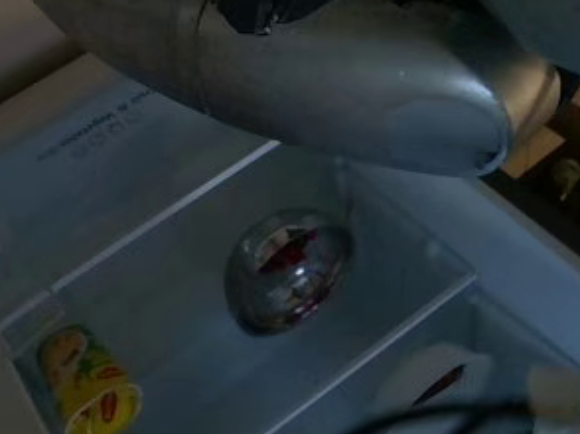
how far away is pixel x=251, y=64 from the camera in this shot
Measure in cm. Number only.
35.5

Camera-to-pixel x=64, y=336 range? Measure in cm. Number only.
75.5

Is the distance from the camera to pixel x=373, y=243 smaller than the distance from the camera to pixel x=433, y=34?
No

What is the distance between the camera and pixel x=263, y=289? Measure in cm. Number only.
87.2

